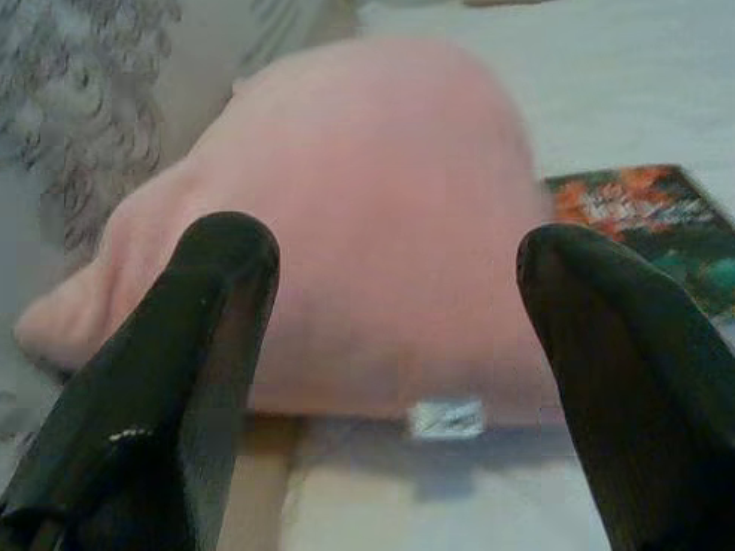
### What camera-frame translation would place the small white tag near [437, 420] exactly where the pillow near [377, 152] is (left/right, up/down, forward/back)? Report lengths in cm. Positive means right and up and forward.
-2.1, 11.4, 7.7

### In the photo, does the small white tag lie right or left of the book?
left

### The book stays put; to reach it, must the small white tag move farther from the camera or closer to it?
farther

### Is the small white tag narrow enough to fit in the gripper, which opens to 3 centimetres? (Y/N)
Y

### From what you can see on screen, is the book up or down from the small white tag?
up

